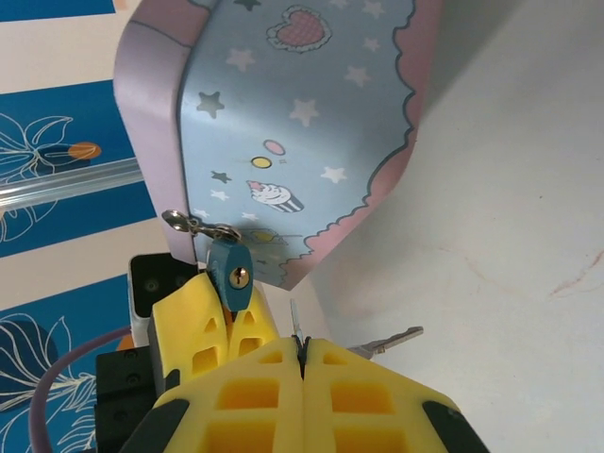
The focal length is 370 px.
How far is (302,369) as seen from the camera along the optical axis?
7.5cm

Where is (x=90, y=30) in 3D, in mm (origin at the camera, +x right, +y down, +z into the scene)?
(-304, -283, 531)

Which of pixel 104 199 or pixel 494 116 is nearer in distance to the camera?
pixel 494 116

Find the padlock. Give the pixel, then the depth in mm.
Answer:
[228,276], 140 mm

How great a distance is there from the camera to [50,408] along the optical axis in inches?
26.57

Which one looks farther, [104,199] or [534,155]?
[104,199]

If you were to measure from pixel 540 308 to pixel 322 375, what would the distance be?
4.93 inches

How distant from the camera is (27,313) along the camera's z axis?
721 millimetres

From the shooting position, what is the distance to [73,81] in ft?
1.963

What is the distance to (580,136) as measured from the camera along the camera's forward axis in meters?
0.121

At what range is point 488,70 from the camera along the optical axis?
14.5cm

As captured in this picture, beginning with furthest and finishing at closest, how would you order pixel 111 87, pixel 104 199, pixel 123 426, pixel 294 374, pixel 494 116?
pixel 104 199 > pixel 111 87 > pixel 123 426 > pixel 494 116 > pixel 294 374

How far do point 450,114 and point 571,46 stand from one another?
5.6 cm

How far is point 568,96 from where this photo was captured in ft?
0.397

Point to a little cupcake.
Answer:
[275, 195]

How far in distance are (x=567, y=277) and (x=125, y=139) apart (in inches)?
32.11

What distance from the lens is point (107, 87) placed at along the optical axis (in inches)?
24.96

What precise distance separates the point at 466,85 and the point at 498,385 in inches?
5.84

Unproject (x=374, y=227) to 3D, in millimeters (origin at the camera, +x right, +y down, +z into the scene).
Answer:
(53, 1, 265)
